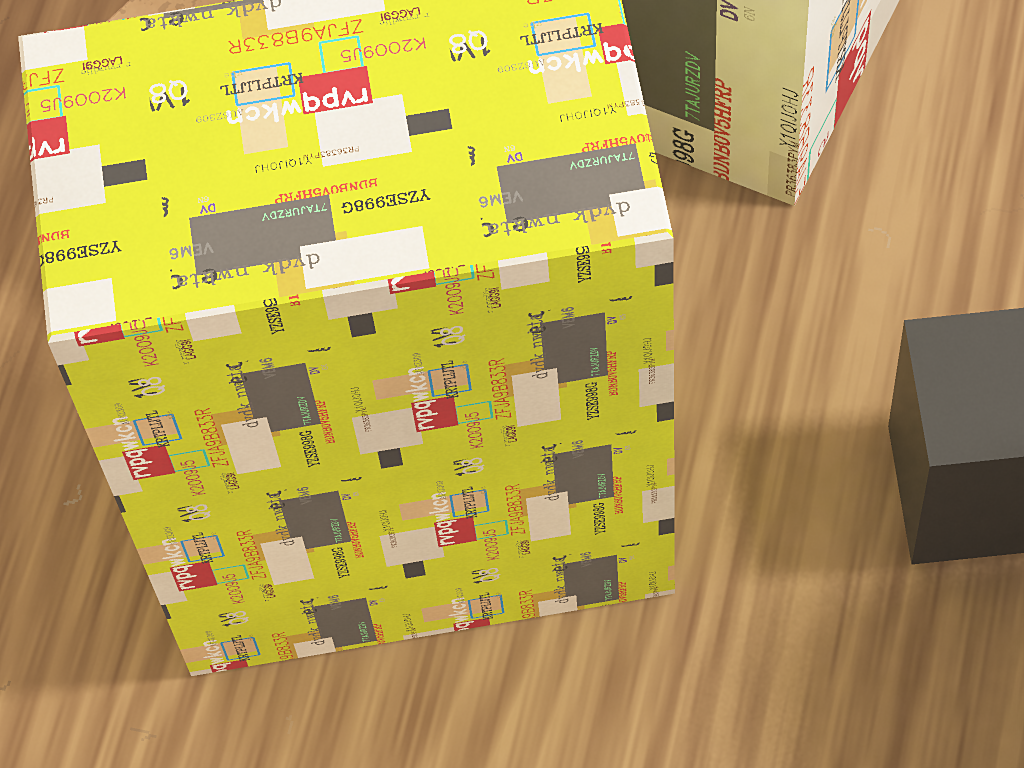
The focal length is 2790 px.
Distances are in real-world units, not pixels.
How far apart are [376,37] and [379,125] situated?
0.02 m

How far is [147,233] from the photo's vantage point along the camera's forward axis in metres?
0.45

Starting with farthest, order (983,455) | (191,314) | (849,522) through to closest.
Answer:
(849,522)
(983,455)
(191,314)

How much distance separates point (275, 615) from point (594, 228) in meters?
0.14

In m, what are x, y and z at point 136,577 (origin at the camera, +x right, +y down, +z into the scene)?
(-0.079, 0.040, 0.584)

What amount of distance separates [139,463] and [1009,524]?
18.3cm

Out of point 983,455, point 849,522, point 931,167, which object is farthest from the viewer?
point 931,167

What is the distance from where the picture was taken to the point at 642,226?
1.461 feet

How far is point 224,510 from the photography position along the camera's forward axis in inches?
19.94

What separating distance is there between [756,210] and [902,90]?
45 mm

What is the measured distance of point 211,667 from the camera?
57.0 centimetres

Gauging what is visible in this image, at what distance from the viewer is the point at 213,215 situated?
1.478ft

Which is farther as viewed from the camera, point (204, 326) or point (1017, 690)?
point (1017, 690)

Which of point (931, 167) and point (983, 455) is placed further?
point (931, 167)

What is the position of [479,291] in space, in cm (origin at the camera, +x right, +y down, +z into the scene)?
(-0.5, -1.5, 45.0)

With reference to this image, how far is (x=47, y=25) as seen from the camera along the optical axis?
2.129 feet

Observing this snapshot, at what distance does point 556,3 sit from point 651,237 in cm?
4.8

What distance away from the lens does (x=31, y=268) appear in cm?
62.0

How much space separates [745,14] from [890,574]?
118mm

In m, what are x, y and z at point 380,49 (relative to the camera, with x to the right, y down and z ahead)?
(-0.022, -0.055, 0.463)

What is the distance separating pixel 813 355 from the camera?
0.60 metres

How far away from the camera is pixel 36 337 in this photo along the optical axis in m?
0.61

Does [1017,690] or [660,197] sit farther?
[1017,690]
